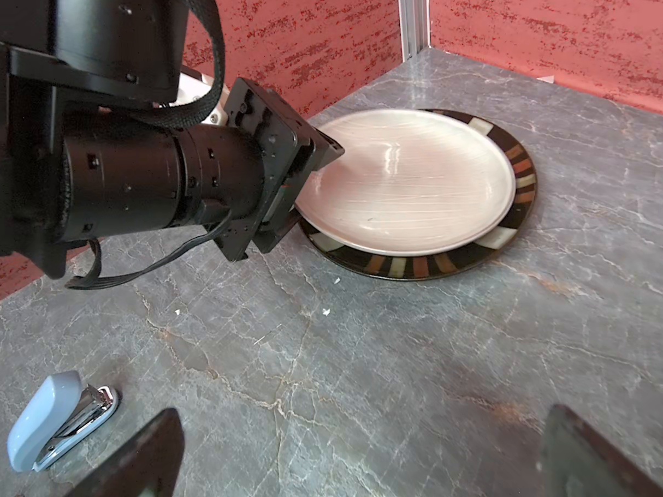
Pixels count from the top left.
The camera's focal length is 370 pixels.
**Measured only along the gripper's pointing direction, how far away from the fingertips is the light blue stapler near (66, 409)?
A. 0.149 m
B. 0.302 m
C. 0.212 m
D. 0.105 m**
D. 0.105 m

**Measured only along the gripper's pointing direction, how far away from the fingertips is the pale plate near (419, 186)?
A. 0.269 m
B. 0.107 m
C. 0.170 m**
A. 0.269 m

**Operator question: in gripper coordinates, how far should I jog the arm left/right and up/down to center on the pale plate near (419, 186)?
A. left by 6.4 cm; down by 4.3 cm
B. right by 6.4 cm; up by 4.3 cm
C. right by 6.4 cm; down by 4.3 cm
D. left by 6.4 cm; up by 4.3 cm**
C. right by 6.4 cm; down by 4.3 cm

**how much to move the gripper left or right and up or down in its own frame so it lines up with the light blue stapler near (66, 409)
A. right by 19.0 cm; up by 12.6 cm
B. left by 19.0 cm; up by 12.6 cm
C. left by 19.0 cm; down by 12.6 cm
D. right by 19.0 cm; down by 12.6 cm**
C. left by 19.0 cm; down by 12.6 cm

